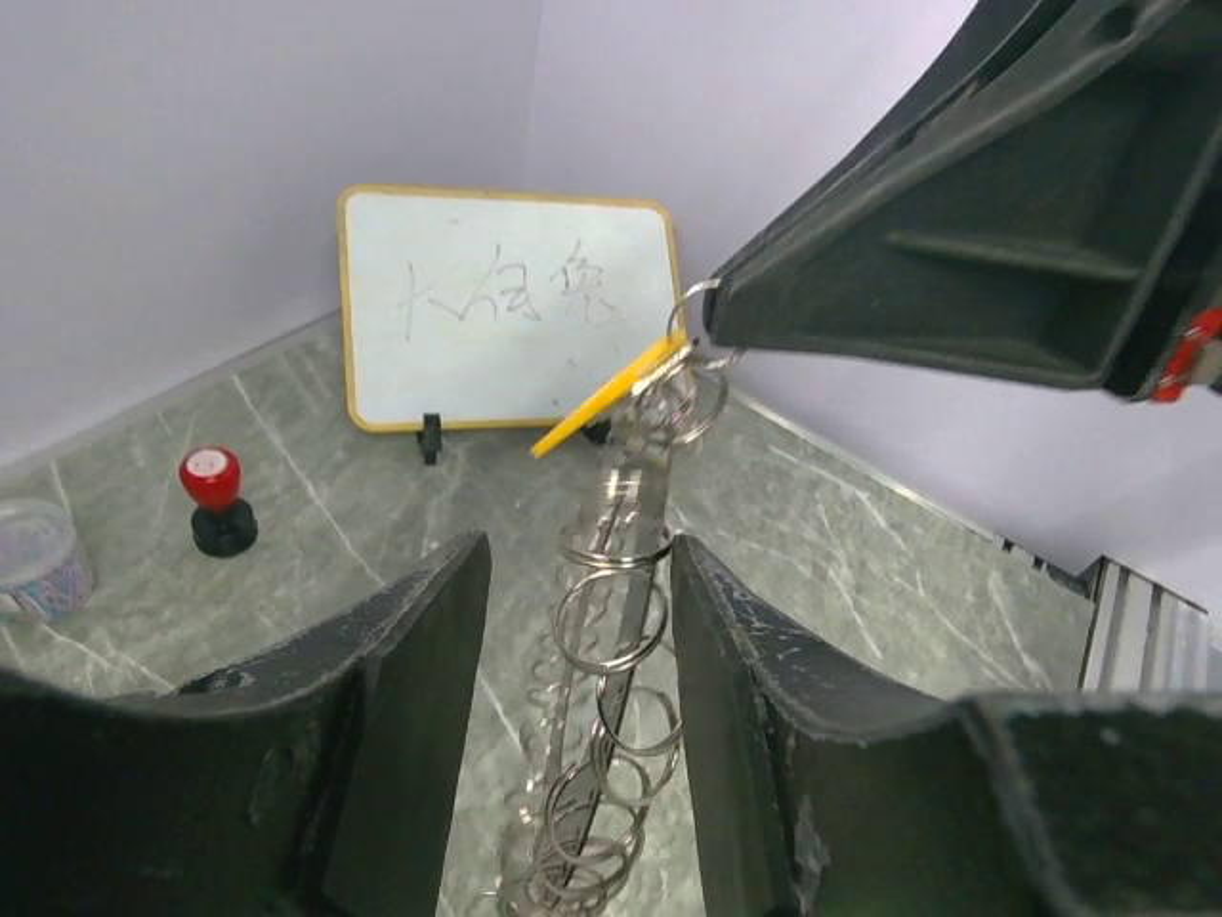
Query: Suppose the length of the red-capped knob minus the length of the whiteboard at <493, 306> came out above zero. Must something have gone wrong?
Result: yes
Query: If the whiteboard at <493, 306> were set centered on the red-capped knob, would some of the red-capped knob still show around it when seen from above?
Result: no
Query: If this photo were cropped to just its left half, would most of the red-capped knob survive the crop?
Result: yes
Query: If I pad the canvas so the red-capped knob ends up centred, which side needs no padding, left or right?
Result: right
